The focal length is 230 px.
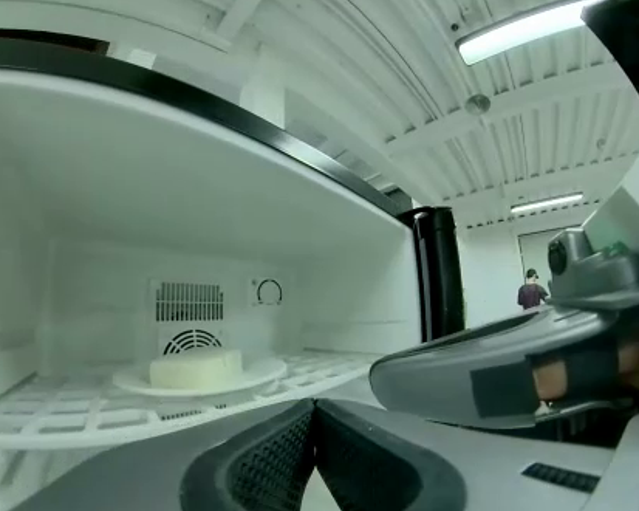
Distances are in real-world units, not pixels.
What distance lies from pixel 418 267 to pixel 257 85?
6.196 ft

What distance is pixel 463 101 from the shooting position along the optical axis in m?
2.233

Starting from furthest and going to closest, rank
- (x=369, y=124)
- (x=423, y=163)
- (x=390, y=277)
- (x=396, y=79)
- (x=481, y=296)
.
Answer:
1. (x=481, y=296)
2. (x=423, y=163)
3. (x=369, y=124)
4. (x=396, y=79)
5. (x=390, y=277)

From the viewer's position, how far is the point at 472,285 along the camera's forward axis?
5.994 meters

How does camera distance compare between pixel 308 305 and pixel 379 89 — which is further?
pixel 379 89

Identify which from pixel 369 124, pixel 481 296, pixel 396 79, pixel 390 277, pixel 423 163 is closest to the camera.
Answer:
pixel 390 277

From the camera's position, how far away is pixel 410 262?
32.6cm

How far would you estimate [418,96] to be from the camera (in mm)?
2262

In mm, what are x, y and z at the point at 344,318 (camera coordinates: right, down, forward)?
(40, 100, 365)

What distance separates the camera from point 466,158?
3279 mm

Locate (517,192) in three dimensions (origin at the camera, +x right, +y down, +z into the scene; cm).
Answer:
(403.8, -138.9, 399.9)

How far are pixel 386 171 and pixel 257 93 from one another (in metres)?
2.146

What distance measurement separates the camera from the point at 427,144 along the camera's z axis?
2.734m

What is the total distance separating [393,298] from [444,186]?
15.351ft

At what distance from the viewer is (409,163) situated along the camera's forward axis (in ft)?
11.101

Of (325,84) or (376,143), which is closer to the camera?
(325,84)

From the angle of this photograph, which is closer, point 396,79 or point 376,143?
point 396,79

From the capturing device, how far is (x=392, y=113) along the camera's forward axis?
2539 millimetres

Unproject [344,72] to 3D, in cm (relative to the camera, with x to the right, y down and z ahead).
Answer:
(24.5, -178.5, 200.7)

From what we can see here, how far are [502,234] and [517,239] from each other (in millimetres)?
447

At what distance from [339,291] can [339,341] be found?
82mm

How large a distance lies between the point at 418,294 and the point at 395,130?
10.189 feet

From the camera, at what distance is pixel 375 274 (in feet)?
1.136
